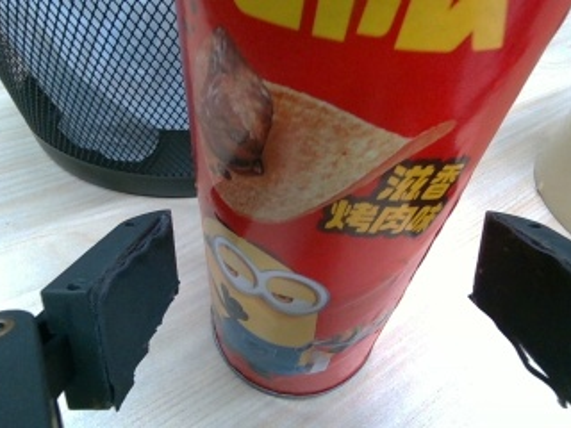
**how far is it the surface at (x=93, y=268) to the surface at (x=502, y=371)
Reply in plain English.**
The Euclidean distance from the surface at (x=93, y=268) to the surface at (x=502, y=371) measures 15.7 centimeters.

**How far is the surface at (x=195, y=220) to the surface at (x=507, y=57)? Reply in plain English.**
The direct distance between the surface at (x=195, y=220) and the surface at (x=507, y=57) works out to 16.9 centimeters.

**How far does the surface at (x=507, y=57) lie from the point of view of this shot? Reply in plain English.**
The range from the camera to the surface at (x=507, y=57) is 4.2 centimeters.

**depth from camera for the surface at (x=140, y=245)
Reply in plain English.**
Along the camera's viewing axis, the surface at (x=140, y=245) is 8.1 centimeters out.

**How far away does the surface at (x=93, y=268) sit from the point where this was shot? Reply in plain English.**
The surface at (x=93, y=268) sits 7.1 centimeters from the camera.

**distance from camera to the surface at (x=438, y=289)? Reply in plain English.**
The range from the camera to the surface at (x=438, y=289) is 17.7 centimeters.

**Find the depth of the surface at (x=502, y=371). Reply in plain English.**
The surface at (x=502, y=371) sits 15.3 centimeters from the camera.

